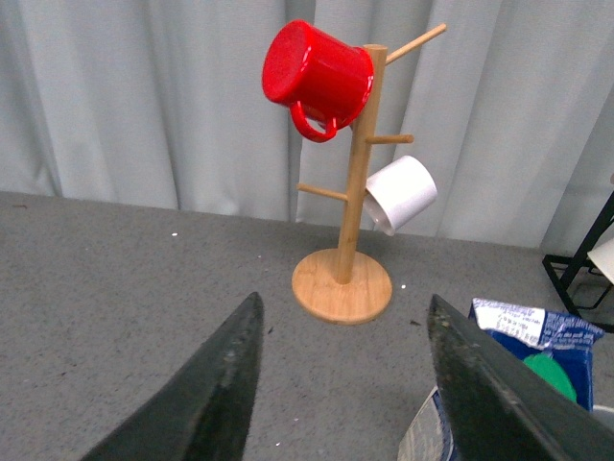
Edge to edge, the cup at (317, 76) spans 3.5 in.
